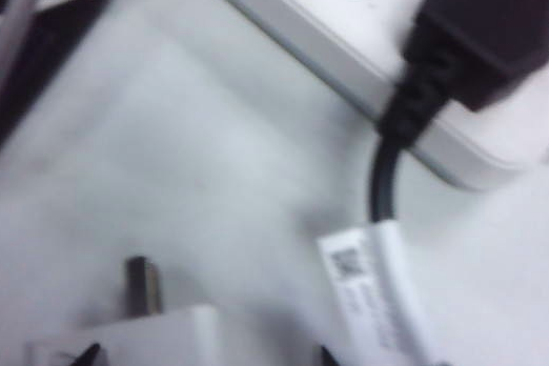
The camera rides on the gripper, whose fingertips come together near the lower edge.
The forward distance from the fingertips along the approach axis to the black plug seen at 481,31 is 0.05 m.
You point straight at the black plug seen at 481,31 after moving 0.06 m to the right and 0.05 m up.
